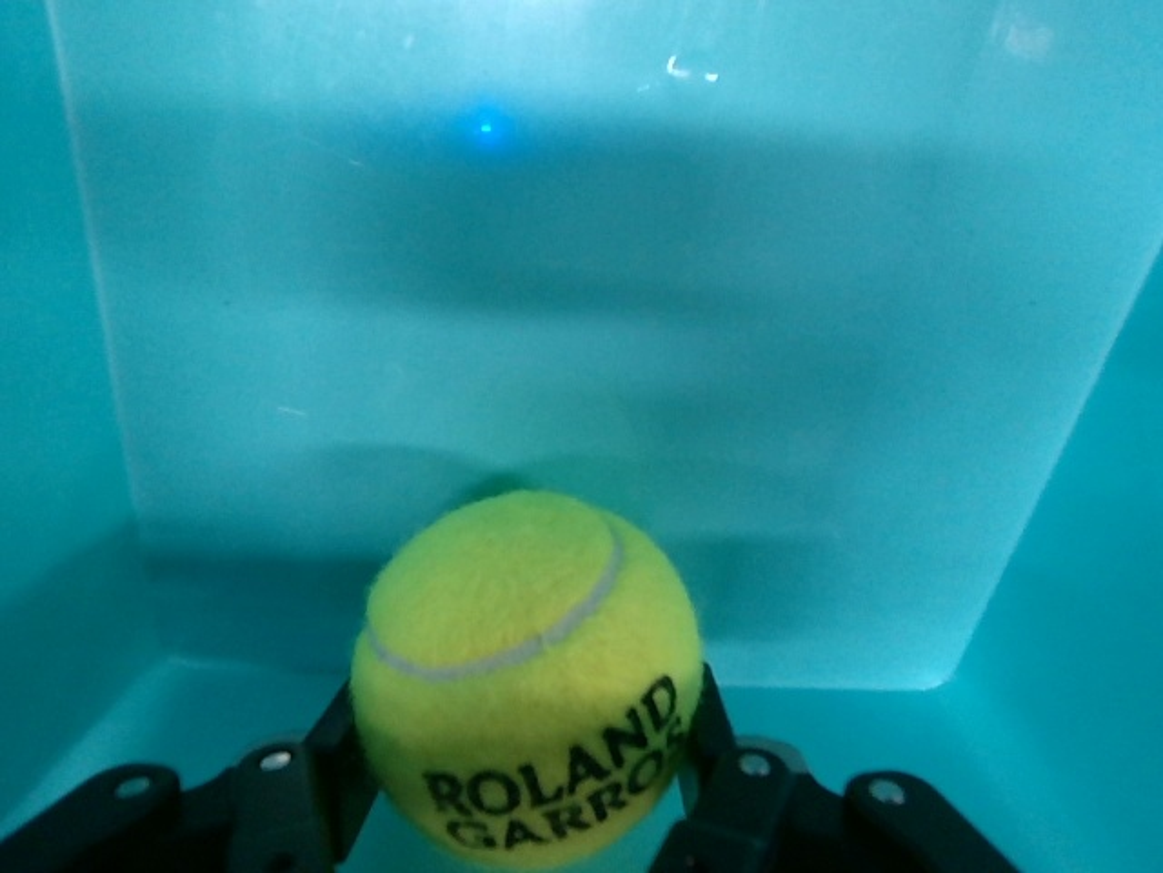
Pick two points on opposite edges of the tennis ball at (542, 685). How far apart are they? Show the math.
True size ≈ 6.0 cm
Edge pixels: (364, 630), (685, 730)
Size in pixels = √((685 - 364)² + (730 - 630)²) = 336 px
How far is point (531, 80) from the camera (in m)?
0.130
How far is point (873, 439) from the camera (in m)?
0.171
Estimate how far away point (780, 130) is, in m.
0.138
